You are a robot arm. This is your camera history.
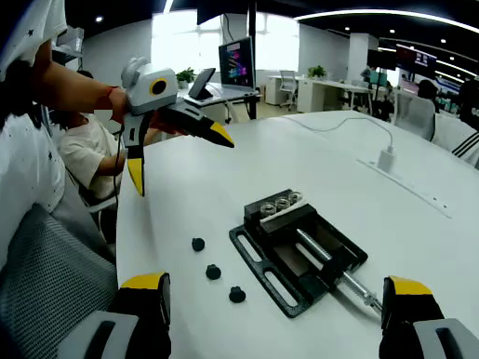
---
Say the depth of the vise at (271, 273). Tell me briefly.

Maybe 21.8 cm.

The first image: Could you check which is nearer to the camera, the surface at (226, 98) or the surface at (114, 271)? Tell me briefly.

I'd say the surface at (114, 271).

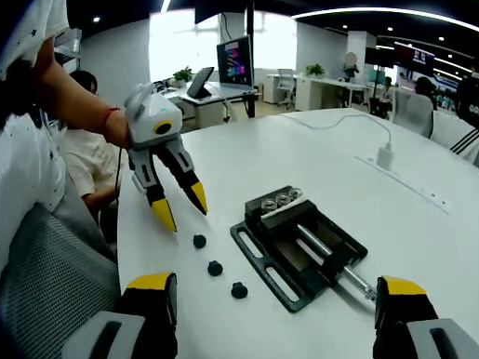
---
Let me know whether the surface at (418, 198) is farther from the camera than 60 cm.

No

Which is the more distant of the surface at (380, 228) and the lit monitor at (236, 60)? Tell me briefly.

The lit monitor at (236, 60) lies farther out.

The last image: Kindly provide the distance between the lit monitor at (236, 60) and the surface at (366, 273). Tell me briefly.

About 88.6 cm.

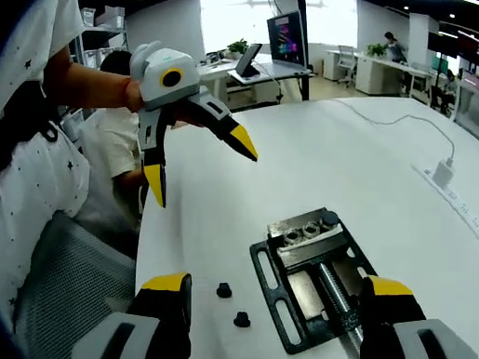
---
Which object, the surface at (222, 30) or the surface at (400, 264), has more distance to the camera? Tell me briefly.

The surface at (222, 30).

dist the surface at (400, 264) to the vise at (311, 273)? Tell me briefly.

I'd say 13.5 cm.

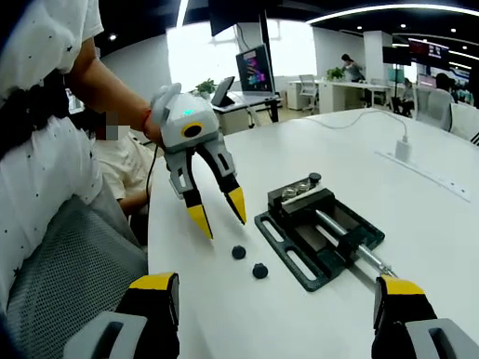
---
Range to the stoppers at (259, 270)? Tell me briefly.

Depth: 21.3 cm.

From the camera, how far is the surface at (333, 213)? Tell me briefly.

Depth: 24.9 cm.

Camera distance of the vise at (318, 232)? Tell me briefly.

About 22.8 cm.

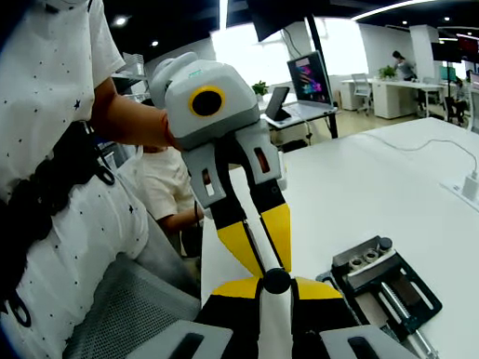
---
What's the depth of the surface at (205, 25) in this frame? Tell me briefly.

314.0 cm or so.

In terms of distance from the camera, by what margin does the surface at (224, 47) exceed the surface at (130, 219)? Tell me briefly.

329.6 cm.

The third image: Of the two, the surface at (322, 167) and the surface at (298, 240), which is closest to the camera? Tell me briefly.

The surface at (298, 240) is closer.

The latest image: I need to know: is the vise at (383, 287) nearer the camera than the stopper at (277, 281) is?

No

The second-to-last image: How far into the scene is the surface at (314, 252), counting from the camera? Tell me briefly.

It's 20.6 cm away.

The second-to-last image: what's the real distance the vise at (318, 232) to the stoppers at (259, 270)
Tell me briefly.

Best guess: 8.7 cm.

